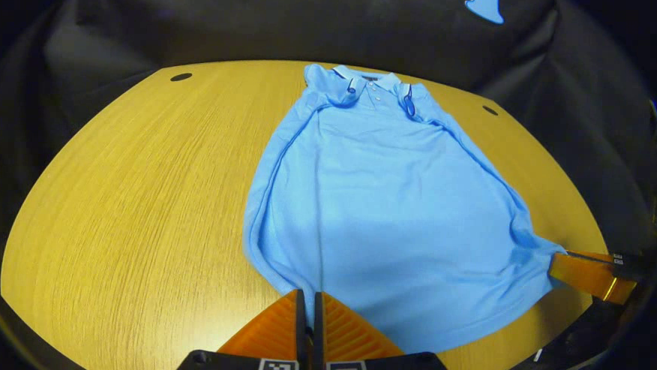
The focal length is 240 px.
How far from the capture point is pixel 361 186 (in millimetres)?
243

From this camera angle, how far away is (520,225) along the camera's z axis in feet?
0.713

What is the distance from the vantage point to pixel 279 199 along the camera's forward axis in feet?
0.715

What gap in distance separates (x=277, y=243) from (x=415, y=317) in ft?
0.435

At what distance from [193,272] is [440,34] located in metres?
0.773

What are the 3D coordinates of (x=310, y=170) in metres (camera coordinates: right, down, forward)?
(-0.019, -0.017, 0.249)

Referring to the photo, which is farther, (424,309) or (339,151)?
(339,151)

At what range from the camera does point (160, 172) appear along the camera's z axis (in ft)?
0.738

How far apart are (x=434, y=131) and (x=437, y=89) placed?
328 mm

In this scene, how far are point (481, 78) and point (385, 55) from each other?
35.3 cm

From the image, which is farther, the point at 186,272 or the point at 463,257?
the point at 463,257

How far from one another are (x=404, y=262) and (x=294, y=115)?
0.811 ft

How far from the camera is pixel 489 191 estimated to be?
266 millimetres

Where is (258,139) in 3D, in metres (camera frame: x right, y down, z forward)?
(-0.087, -0.066, 0.285)

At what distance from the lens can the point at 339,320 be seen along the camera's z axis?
4.07 inches

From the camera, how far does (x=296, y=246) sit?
185 millimetres

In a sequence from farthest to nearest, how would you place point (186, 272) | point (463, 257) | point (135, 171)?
point (135, 171) > point (463, 257) > point (186, 272)

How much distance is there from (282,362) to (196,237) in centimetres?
15.4

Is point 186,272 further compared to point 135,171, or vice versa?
point 135,171

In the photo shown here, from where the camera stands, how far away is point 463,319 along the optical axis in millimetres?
149

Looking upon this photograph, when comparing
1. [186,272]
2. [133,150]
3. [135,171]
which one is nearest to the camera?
[186,272]

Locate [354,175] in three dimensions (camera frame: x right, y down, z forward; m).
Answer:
(0.028, -0.012, 0.254)

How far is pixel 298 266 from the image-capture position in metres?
0.173
